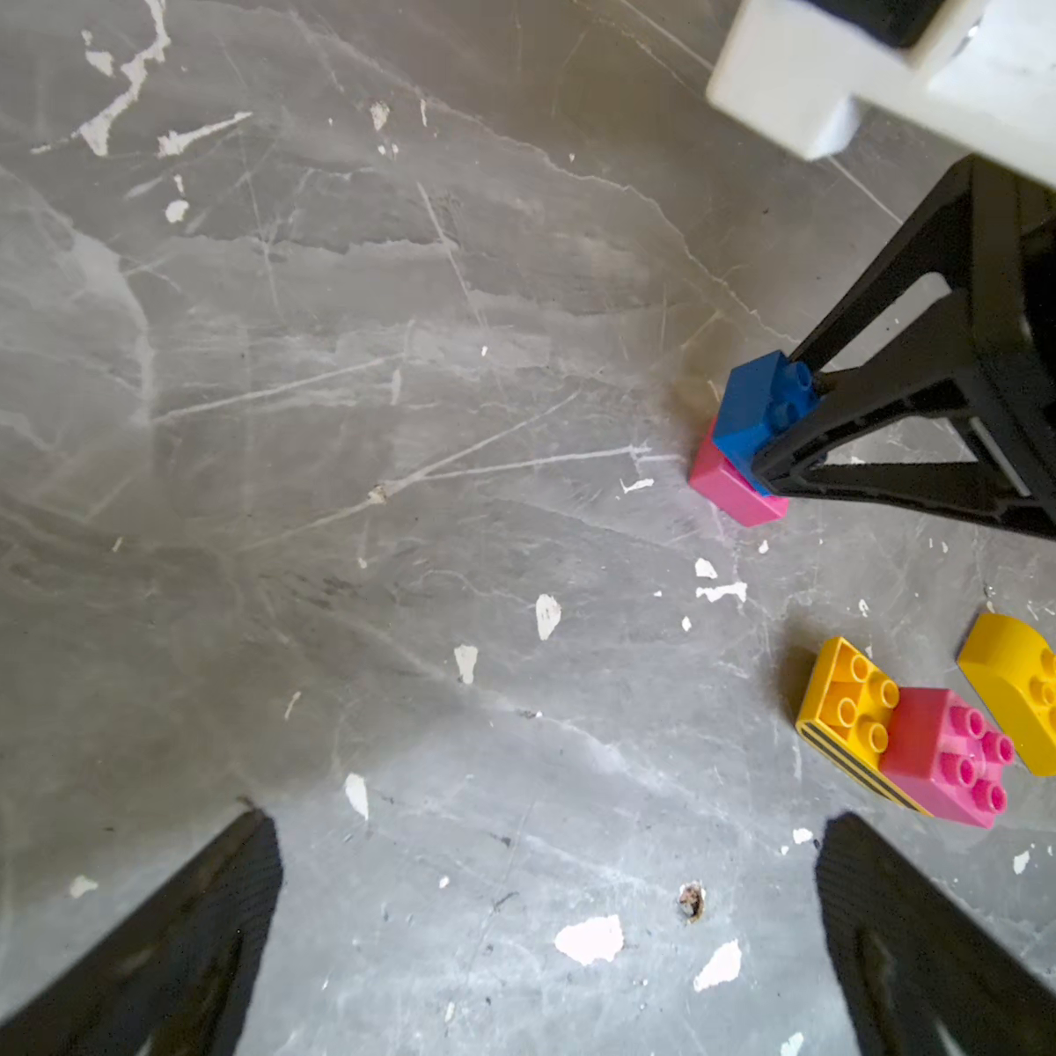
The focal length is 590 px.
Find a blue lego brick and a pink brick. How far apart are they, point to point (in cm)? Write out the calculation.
Blue lego brick: at (773, 393), depth: about 18.6 cm
Pink brick: at (949, 757), depth: about 19.3 cm
Offset in the image plane: about 12.5 cm
Depth offset = 19.3 - 18.6 = 0.7 cm
Straight-line distance = sqrt(offset in the image plane^2 + depth offset^2) = sqrt(12.5^2 + 0.7^2) = 12.5 cm
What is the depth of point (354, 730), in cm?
15.9
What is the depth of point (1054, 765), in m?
0.253
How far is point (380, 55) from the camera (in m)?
0.206
